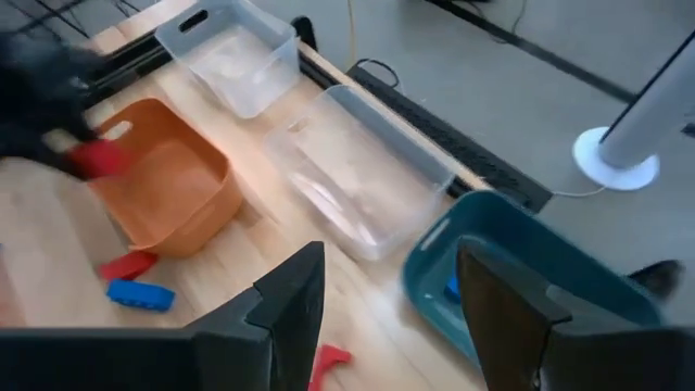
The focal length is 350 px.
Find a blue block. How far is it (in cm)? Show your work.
Pixel: (148, 297)
Opposite edges: (108, 290), (172, 300)
Size in the image = √((172 − 108)² + (300 − 290)²) = 65 px
True size ≈ 7.1 cm
Depth = focal length × true size ÷ size in the image = 350 × 7.1 ÷ 65 = 38.2 cm
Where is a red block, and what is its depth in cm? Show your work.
Pixel: (100, 158)
Opposite edges: (95, 140), (101, 176)
Size in the image = √((101 − 95)² + (176 − 140)²) = 36 px
True size ≈ 4.0 cm
Depth = focal length × true size ÷ size in the image = 350 × 4.0 ÷ 36 = 38.9 cm
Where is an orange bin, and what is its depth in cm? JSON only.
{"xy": [175, 199], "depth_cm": 47.9}
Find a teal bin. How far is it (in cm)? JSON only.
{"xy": [485, 222], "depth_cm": 39.4}
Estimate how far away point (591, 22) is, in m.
1.819
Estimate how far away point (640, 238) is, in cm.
125.5
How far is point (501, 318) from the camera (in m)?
0.077
